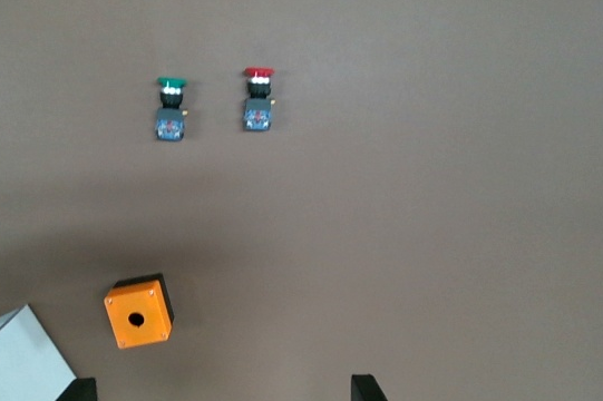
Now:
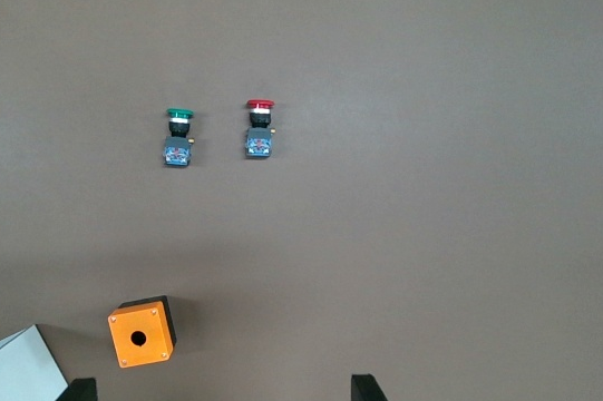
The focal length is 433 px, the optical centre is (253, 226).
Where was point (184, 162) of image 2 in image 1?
[177, 135]
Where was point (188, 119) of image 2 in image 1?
[181, 89]
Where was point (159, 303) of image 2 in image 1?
[156, 283]
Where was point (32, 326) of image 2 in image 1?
[25, 307]
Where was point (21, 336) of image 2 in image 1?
[15, 319]
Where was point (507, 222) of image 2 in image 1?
[511, 196]
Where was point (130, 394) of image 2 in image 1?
[129, 369]
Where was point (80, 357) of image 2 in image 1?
[77, 335]
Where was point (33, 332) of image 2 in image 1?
[27, 313]
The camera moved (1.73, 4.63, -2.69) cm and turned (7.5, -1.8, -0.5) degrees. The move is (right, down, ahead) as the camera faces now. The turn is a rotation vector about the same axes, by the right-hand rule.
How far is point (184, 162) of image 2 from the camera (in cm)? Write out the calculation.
In image 1: (177, 135)
Lens distortion: small
Corrected for the turn = (177, 135) rotated by (-7.5, 1.8, 0.5) degrees = (193, 193)
Disparity in y = 193 - 162 = 31 px
Pixels from centre = 193 - 226 = -33 px
Depth = (focal length · move down - pixels from centre · move ahead) / disparity = (433 · 4.63 - (-33) · (-2.69)) / 31 = (2004.79 - 88.77) / 31 = 1916.02 / 31 = 61.8 cm
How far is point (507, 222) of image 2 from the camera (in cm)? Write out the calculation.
In image 1: (511, 196)
Lens distortion: small
Corrected for the turn = (511, 196) rotated by (-7.5, 1.8, 0.5) degrees = (530, 255)
Disparity in y = 255 - 222 = 33 px
Pixels from centre = 255 - 226 = 29 px
Depth = (focal length · move down - pixels from centre · move ahead) / disparity = (433 · 4.63 - 29 · (-2.69)) / 33 = (2004.79 - (-78.01)) / 33 = 2082.8 / 33 = 63.1 cm
